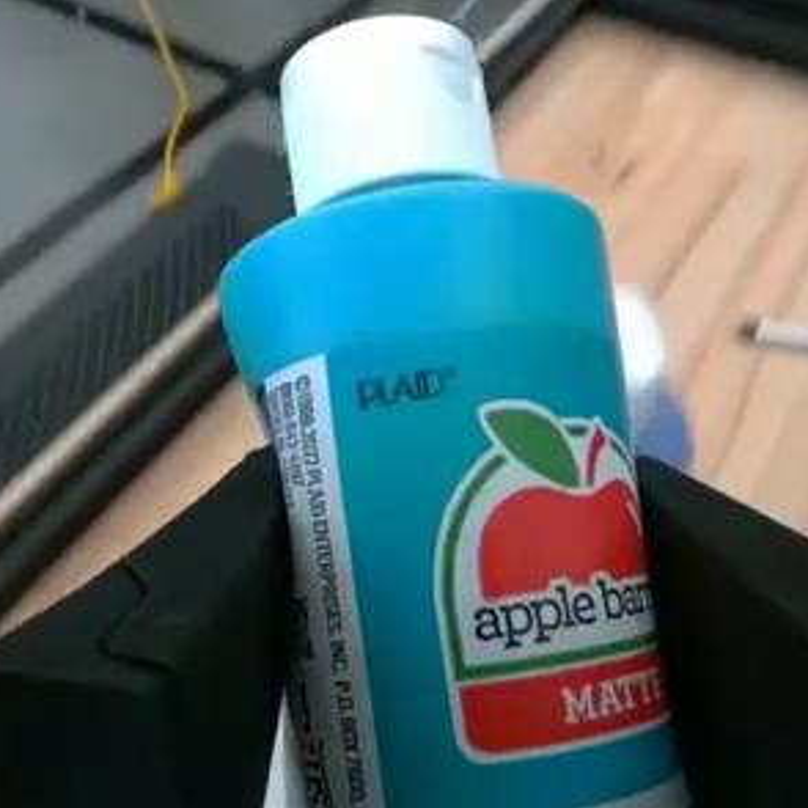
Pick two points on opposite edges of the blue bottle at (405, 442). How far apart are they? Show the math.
Real size ≈ 3.5 cm
Edge pixels: (281, 461), (621, 410)
Apparent size = sqrt((621 - 281)^2 + (461 - 410)^2) = 344 px
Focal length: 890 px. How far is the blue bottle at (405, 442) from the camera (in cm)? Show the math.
Distance from the camera = focal length * real size / apparent size = 890 * 3.5 / 344 = 9.1 cm
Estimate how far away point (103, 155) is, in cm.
185.8
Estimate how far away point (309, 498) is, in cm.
8.8
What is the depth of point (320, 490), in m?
0.087
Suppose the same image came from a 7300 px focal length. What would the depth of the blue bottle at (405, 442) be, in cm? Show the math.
Distance from the camera = focal length * real size / apparent size = 7300 * 3.5 / 344 = 74.3 cm
